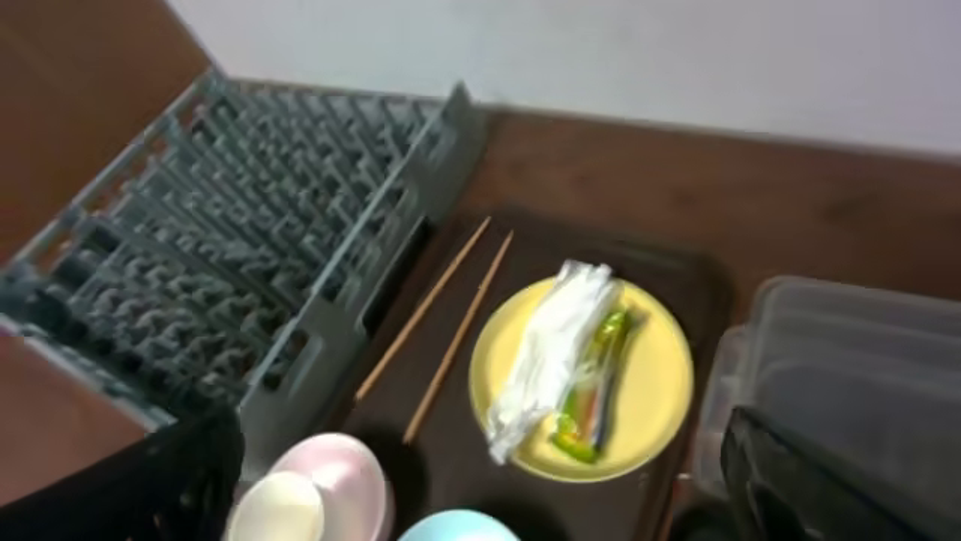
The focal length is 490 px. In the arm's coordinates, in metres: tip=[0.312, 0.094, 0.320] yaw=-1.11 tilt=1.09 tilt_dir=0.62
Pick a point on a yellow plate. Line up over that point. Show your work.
Yellow plate: at (652, 398)
Spot straight below the gripper: below the picture
Offset right in the picture ≈ 0.054 m
Offset up in the picture ≈ 0.124 m
Picture right, in the arm's axes = (cos(yaw), sin(yaw)) = (cos(-1.11), sin(-1.11)) = (0.445, -0.896)
Picture up, in the arm's axes = (-sin(yaw), cos(yaw)) = (0.896, 0.445)
Move = offset right × picture right + offset up × picture up = 0.054 × (0.445, -0.896) + 0.124 × (0.896, 0.445) = (0.135, 0.007) m
New position = tip + move = (0.312, 0.094) + (0.135, 0.007) = (0.447, 0.101) m
Length of the move = √(0.135² + 0.007²) = 0.135 m
Lined up before moving (within 0.02 m)? 0.135 ≥ 0.02, so no
